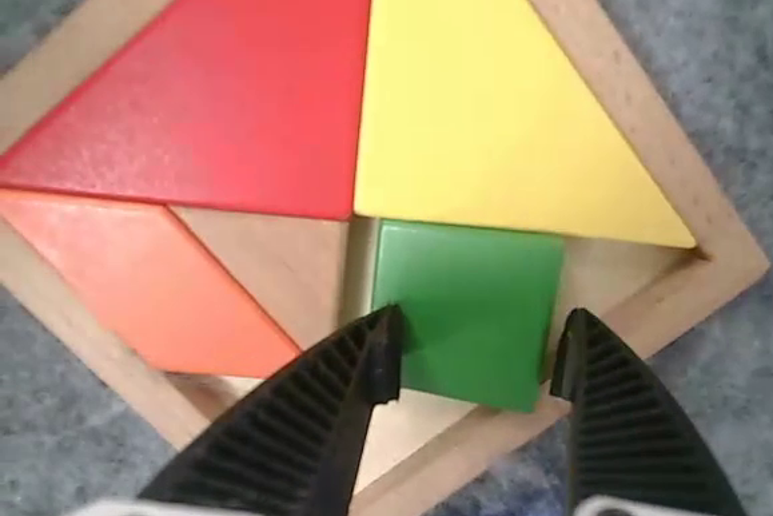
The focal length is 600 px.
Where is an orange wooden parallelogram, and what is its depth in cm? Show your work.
Pixel: (148, 290)
Endpoints: (97, 320), (190, 233)
Size in the image = sqrt((190 - 97)^2 + (320 - 233)^2) = 127 px
Real size: about 2.7 cm
Depth = focal length * real size / size in the image = 600 * 2.7 / 127 = 12.8 cm
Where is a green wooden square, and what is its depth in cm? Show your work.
Pixel: (470, 308)
Endpoints: (372, 301), (548, 324)
Size in the image = sqrt((548 - 372)^2 + (324 - 301)^2) = 177 px
Real size: about 3.5 cm
Depth = focal length * real size / size in the image = 600 * 3.5 / 177 = 11.9 cm
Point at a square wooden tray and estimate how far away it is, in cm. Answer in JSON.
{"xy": [630, 110], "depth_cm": 11.6}
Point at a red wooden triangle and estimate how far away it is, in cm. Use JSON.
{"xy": [228, 84], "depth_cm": 11.2}
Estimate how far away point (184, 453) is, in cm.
8.5
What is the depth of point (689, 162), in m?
0.118
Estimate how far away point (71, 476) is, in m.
0.141
